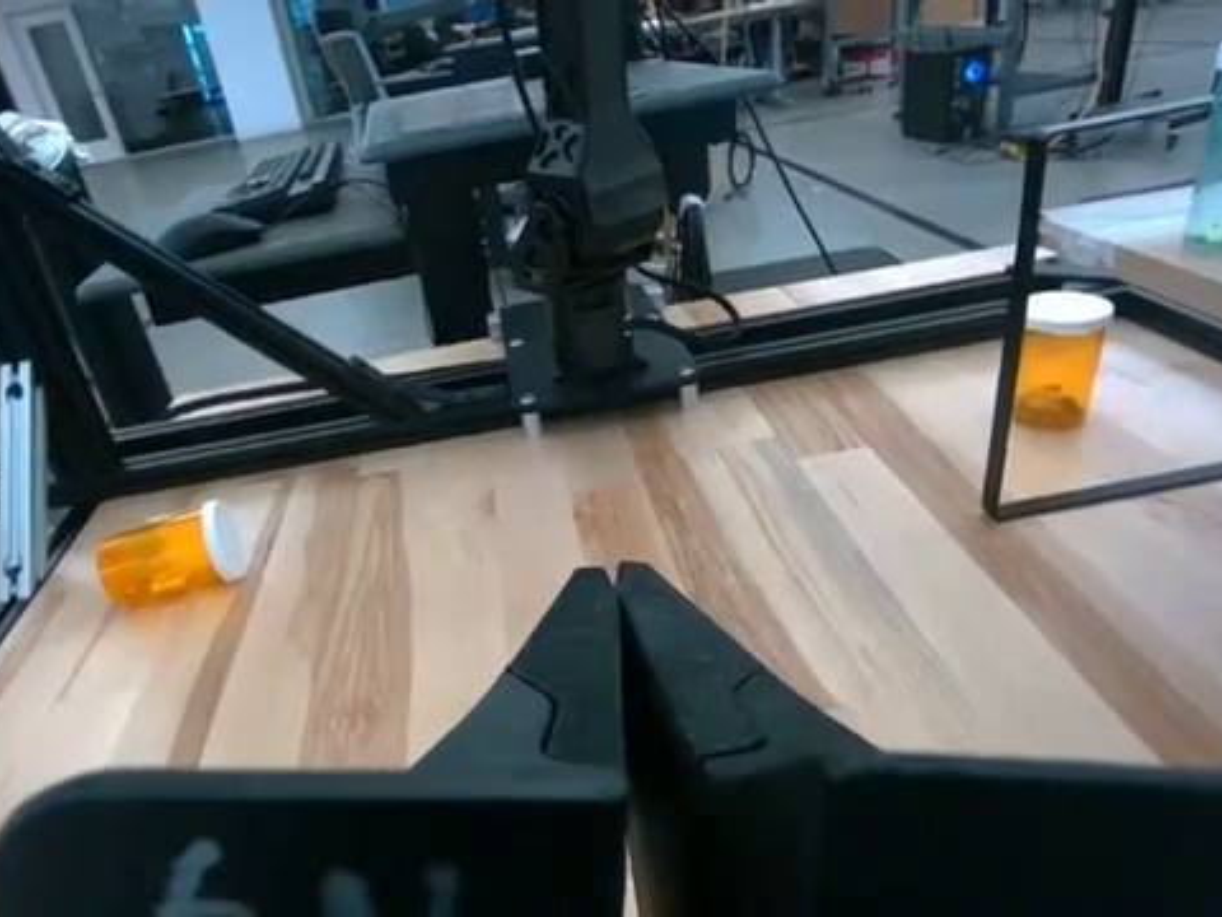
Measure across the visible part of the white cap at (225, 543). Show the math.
Real size: about 4.7 cm
Edges: (206, 502), (240, 576)
Size in the image = sqrt((240 - 206)^2 + (576 - 502)^2) = 81 px
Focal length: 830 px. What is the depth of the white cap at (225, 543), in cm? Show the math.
Depth = focal length * real size / size in the image = 830 * 4.7 / 81 = 48.2 cm
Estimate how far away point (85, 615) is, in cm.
45.4
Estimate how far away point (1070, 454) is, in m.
0.434
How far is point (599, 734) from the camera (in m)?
0.063
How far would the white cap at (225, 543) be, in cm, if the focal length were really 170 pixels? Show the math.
Depth = focal length * real size / size in the image = 170 * 4.7 / 81 = 9.9 cm
